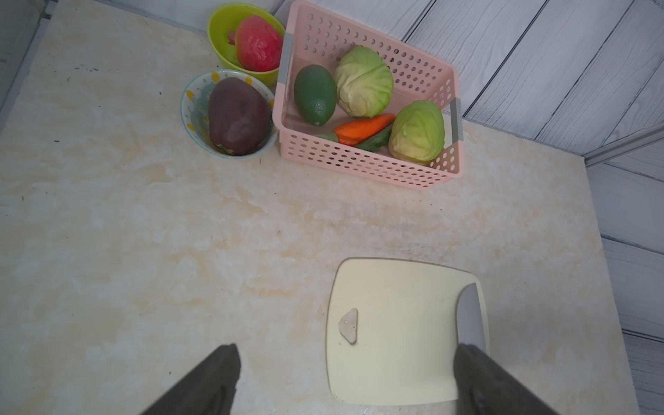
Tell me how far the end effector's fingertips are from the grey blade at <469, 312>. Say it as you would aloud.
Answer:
Forty centimetres.
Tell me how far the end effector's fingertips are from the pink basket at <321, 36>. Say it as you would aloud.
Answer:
Forty-three centimetres.
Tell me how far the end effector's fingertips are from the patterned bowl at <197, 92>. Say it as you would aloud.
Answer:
Thirty-four centimetres.
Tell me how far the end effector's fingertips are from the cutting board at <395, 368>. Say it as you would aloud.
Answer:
Thirty-one centimetres.
